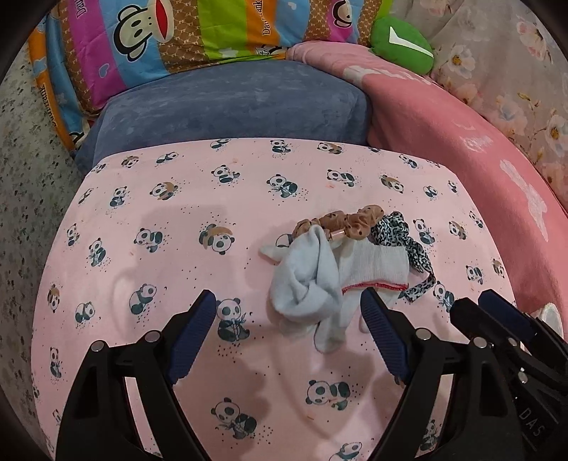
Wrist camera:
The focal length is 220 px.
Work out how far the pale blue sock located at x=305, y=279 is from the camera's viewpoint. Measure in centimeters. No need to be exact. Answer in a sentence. The camera is separated from the pale blue sock located at x=305, y=279 by 12 centimeters.
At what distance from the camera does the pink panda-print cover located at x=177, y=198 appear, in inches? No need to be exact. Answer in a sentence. Along the camera's viewing axis, the pink panda-print cover located at x=177, y=198 is 9 inches out.
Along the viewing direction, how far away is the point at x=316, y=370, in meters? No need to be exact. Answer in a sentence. The point at x=316, y=370 appears at a camera distance of 0.14 meters.
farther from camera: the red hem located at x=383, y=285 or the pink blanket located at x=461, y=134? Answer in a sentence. Between the red hem located at x=383, y=285 and the pink blanket located at x=461, y=134, the greater distance from the camera belongs to the pink blanket.
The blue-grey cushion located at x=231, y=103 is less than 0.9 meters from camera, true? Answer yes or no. Yes
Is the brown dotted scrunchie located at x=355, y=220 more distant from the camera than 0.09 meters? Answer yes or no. Yes
